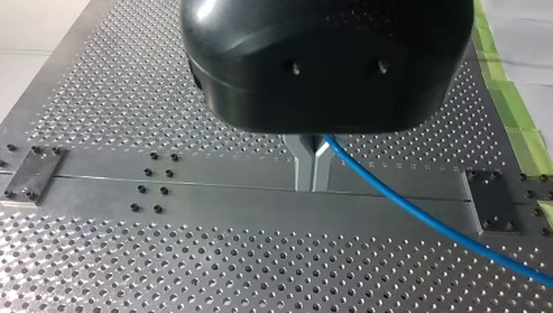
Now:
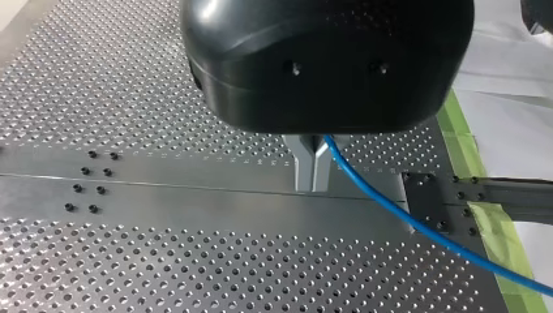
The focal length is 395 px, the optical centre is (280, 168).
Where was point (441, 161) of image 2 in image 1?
[506, 158]
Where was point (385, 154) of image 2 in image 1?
[446, 152]
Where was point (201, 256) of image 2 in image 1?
[264, 256]
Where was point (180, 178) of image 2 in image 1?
[239, 178]
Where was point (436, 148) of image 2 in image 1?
[500, 144]
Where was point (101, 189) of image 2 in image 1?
[164, 190]
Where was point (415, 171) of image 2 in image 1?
[479, 169]
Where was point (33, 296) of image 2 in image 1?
[106, 294]
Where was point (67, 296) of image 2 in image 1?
[137, 295]
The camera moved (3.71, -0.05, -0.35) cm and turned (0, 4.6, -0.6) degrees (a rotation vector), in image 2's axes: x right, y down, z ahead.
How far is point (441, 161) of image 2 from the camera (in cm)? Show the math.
Match in image 1: (506, 158)
Lens distortion: small
Without the rotation = (506, 158) rotated by (0, -4.6, 0.6) degrees = (466, 161)
Parallax in x = 466 - 441 = 25 px
Pixels from centre = 466 - 280 = 186 px
Depth = (focal length * move right - pixels from centre * move ahead) / parallax = (395 * 3.71 - 186 * (-0.35)) / 25 = (1465.45 - (-65.1)) / 25 = 1530.55 / 25 = 61.2 cm
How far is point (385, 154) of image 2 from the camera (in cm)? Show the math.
Match in image 1: (446, 152)
Lens distortion: small
Without the rotation = (446, 152) rotated by (0, -4.6, 0.6) degrees = (410, 154)
Parallax in x = 410 - 385 = 25 px
Pixels from centre = 410 - 280 = 130 px
Depth = (focal length * move right - pixels from centre * move ahead) / parallax = (395 * 3.71 - 130 * (-0.35)) / 25 = (1465.45 - (-45.5)) / 25 = 1510.95 / 25 = 60.4 cm
